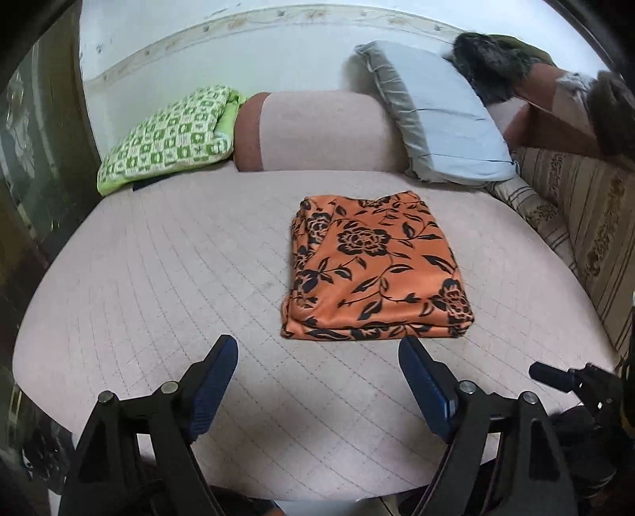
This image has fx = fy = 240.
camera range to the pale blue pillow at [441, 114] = 49.2 centimetres
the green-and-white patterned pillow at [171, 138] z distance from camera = 52.4 centimetres
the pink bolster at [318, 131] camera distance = 61.0 centimetres
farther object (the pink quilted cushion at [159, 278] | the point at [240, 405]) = the pink quilted cushion at [159, 278]
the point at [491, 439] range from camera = 17.0 centimetres
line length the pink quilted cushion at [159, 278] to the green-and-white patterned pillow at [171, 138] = 45.3 centimetres
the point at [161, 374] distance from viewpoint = 22.9 centimetres
